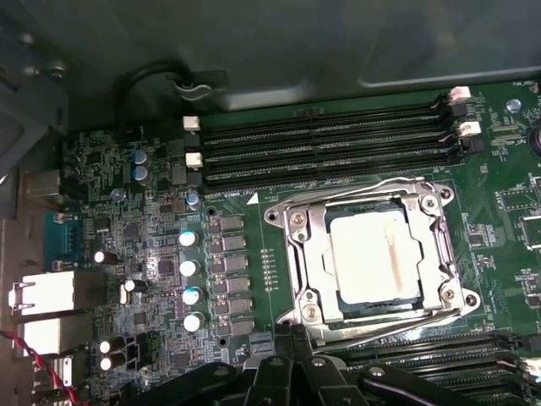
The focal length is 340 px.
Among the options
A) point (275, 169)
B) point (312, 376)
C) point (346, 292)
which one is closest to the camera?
point (312, 376)

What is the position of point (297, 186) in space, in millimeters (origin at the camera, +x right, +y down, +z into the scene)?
(14, -11, 182)

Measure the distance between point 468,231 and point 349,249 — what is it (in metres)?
0.067

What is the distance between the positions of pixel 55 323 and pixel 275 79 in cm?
15.3

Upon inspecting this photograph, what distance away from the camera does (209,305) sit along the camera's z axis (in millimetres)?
169

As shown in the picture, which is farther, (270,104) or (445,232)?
(270,104)

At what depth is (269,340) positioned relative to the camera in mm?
164

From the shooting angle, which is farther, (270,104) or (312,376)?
(270,104)

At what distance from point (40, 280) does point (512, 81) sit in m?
0.271

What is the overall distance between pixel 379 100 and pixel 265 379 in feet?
0.528

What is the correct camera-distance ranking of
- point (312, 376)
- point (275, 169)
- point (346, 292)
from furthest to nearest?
1. point (275, 169)
2. point (346, 292)
3. point (312, 376)

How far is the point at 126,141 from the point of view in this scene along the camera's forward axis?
18.9 centimetres

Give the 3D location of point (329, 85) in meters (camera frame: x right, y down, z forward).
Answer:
(0.032, -0.067, 0.183)

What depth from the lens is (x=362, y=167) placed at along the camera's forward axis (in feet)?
0.597

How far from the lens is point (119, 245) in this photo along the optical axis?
17.6cm

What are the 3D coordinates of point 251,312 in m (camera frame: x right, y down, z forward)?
(-0.010, 0.053, 0.168)

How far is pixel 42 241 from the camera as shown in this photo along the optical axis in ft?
0.536

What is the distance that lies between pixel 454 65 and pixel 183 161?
0.155m

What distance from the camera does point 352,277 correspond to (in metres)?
0.164

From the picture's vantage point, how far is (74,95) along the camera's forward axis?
0.522 feet

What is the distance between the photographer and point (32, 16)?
115mm

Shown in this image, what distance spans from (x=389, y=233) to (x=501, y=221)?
0.065 meters

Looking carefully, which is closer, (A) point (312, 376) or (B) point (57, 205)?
(A) point (312, 376)
